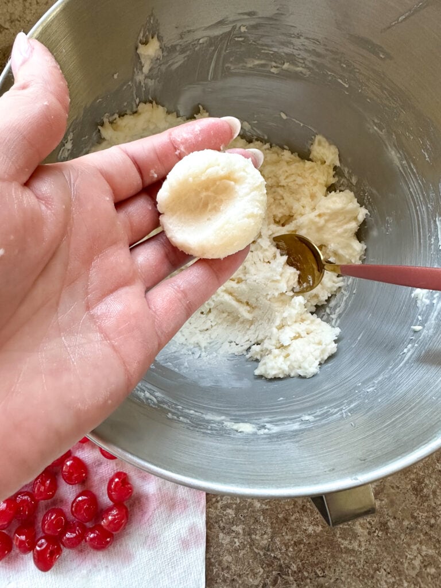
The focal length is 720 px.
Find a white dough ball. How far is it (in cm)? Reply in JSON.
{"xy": [212, 203], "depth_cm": 27.8}
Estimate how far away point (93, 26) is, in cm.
26.4
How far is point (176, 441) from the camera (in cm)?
24.7
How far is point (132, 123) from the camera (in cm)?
30.5
